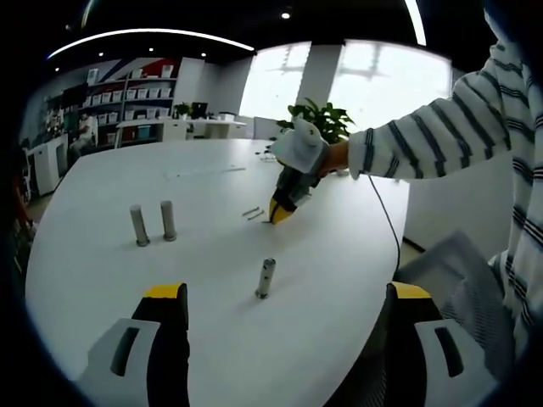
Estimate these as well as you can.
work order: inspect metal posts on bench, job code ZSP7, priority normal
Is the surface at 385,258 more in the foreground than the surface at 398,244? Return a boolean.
true
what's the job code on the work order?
the job code is ZSP7.
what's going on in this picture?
someone is holding a tool with a yellow tip over a big white table with a few metal pieces on it, in a room with shelves and bright windows.
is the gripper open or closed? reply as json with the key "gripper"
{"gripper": "open"}
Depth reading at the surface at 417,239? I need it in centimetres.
The camera is 190.1 cm from the surface at 417,239.
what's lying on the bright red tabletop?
the tabletop is actually white, and it has some small metal pieces on it.
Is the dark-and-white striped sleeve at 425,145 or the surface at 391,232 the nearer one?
The nearer one is the dark-and-white striped sleeve at 425,145.
